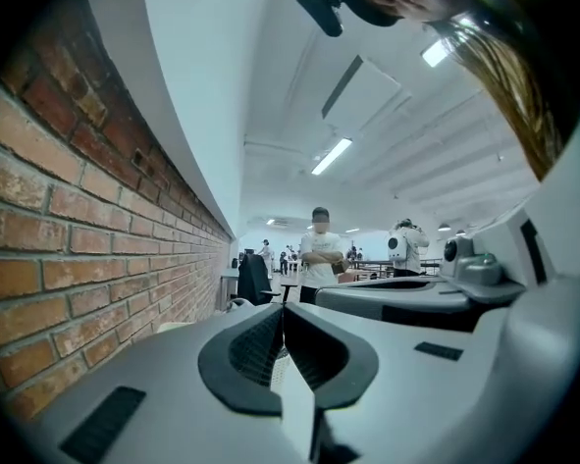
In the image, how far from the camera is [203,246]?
104.0 cm

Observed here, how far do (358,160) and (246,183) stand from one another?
271.1 cm

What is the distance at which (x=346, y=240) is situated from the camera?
4.431 metres

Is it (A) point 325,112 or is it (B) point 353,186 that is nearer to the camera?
(A) point 325,112

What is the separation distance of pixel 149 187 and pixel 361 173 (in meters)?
4.121

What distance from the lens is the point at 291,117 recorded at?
191.2 cm

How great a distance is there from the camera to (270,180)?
3.616 meters

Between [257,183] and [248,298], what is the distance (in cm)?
282.0

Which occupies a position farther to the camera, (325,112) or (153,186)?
(325,112)

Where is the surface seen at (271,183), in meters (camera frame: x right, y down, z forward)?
(-0.468, -1.228, 3.630)

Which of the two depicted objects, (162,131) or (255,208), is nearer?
(162,131)

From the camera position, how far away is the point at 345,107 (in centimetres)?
136.4

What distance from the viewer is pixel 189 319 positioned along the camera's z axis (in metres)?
0.704

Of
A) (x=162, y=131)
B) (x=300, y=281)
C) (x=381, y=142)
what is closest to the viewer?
(x=162, y=131)

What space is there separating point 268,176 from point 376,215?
3.273 metres

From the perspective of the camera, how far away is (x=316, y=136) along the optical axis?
227.1cm

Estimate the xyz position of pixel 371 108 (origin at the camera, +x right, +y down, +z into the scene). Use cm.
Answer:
(96.9, -145.3, 132.0)

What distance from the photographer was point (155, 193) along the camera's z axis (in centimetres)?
37.4

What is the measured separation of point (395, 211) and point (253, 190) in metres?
4.302

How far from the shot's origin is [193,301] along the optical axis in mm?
798

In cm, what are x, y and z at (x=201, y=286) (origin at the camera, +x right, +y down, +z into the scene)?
(-69.0, 43.2, 100.3)

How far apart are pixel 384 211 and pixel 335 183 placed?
5.767 ft

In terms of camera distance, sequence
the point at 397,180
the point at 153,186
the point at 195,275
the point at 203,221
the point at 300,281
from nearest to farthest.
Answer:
1. the point at 153,186
2. the point at 195,275
3. the point at 203,221
4. the point at 300,281
5. the point at 397,180
